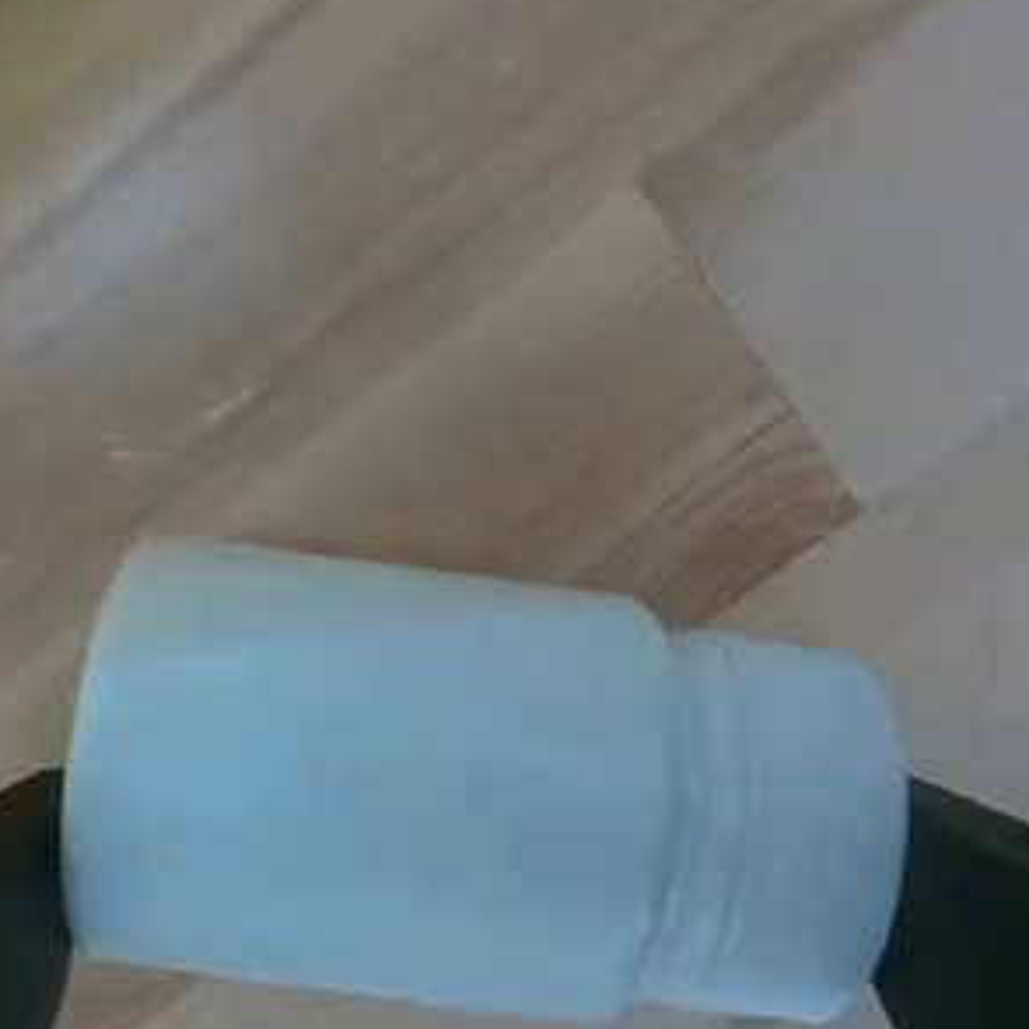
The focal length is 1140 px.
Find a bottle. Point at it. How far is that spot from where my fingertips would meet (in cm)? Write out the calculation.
Where the fingertips would meet: at (469, 805), depth ≈ 10.9 cm
Bottle: at (477, 834), depth ≈ 9.3 cm
Forward = object depth - fingertip depth = 9.3 - 10.9 = -1.6 cm
Right of the fingertips ≈ -0.1 cm
Down from the fingertips ≈ 0.0 cm
Total distance = √(forward² + right² + down²) = √((-1.6)² + (-0.1)² + 0.0²) = 1.6 cm
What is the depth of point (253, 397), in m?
0.123
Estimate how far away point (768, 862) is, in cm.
9.4
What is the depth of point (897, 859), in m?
0.094
